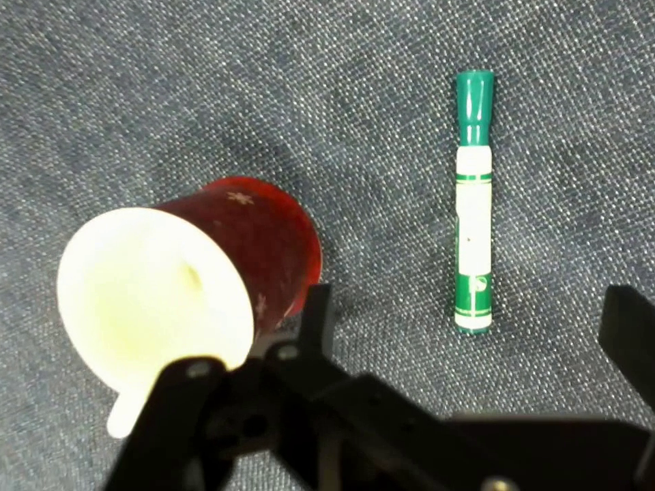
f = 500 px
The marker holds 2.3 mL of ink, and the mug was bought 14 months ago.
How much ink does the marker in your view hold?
2.3 mL

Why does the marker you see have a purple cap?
Its cap is green, not purple.

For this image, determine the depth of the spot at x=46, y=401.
15.0 in

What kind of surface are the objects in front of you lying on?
Dark blue-grey woven fabric

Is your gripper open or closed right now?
Open

